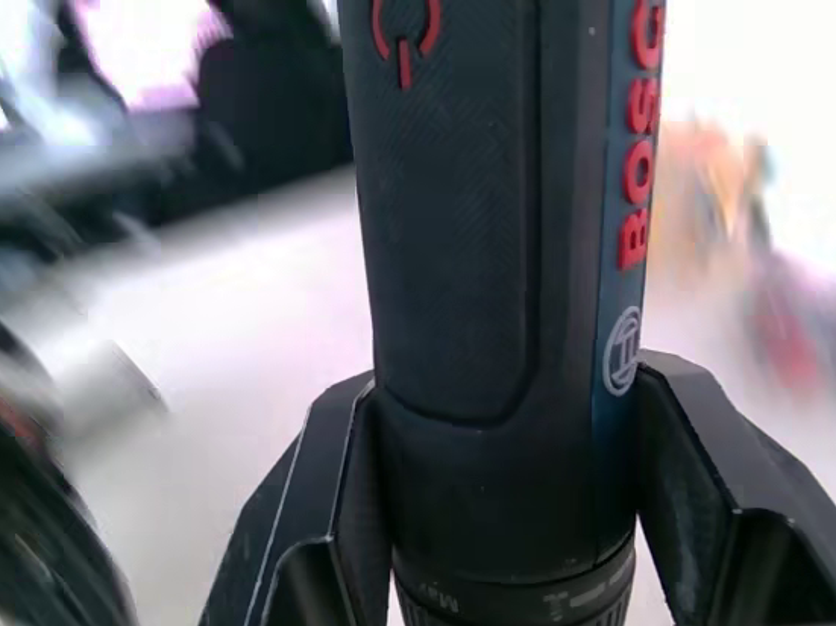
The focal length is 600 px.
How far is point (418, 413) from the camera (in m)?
0.072
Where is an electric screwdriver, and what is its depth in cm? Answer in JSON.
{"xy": [504, 114], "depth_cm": 5.7}
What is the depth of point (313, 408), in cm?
7.9
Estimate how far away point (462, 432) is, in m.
0.070
